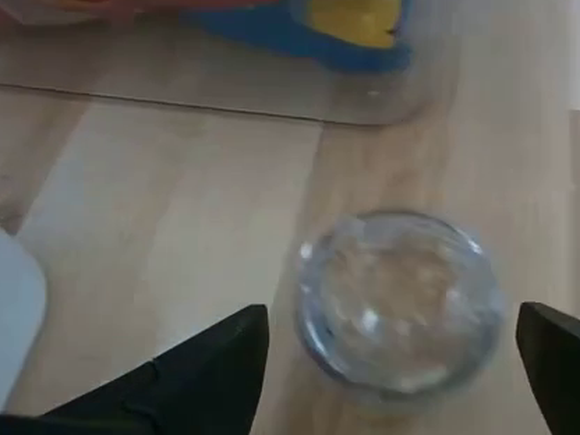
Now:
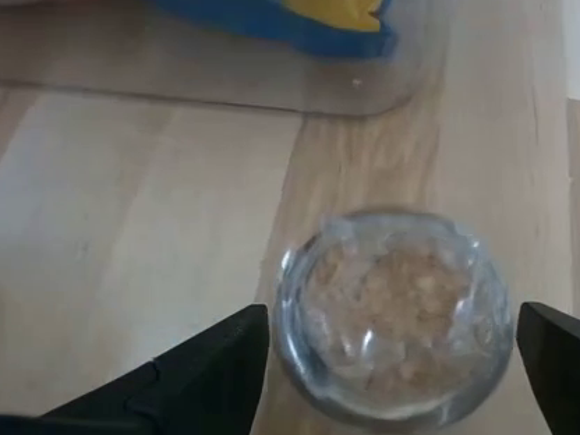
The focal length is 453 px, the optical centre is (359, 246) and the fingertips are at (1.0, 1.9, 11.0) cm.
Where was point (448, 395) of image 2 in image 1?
[442, 368]
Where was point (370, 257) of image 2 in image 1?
[378, 251]
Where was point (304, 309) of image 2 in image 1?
[321, 295]
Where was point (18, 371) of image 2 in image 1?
[74, 348]
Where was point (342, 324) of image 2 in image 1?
[352, 307]
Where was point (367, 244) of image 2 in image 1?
[376, 240]
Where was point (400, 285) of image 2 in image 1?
[404, 275]
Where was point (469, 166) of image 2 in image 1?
[477, 172]
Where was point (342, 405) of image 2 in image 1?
[352, 375]
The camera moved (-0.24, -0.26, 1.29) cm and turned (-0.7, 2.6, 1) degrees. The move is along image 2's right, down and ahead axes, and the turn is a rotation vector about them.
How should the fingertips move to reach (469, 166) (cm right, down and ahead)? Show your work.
In image 1: (477, 172)
Lens distortion: small
Without the rotation = (477, 172) rotated by (0.7, -2.6, -1) degrees = (454, 165)
Disparity in x = 454 - 469 = -15 px
Pixels from centre = 454 - 359 = 95 px
Depth = (focal length * move right - pixels from centre * move ahead) / disparity = (453 * (-0.24) - 95 * 1.29) / (-15) = (-108.72 - 122.55) / (-15) = -231.27 / (-15) = 15.4 cm
Right of the camera = (x - centre x) * depth / focal length = (469 - 359) * 15.4 / 453 = 3.7 cm
Down from the camera = (y - centre y) * depth / focal length = (166 - 246) * 15.4 / 453 = -2.7 cm
Offset = (right, down, depth) - fingertips = (3.7, -2.7, 15.4) - (1.0, 1.9, 11.0) = (2.7, -4.6, 4.4) cm
Is that point where the fingertips would close? no
